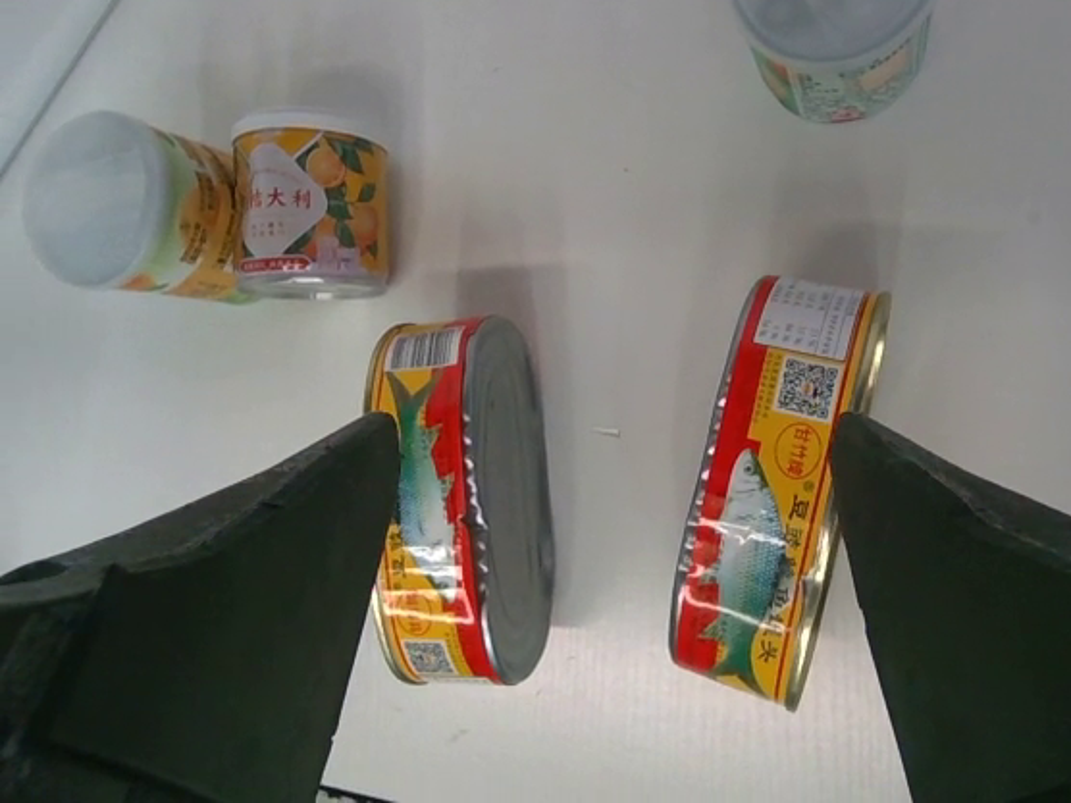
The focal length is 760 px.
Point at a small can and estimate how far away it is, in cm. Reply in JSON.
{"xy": [759, 543], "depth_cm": 23.5}
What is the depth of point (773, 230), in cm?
30.8
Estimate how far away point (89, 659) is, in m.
0.064
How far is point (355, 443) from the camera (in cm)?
12.6
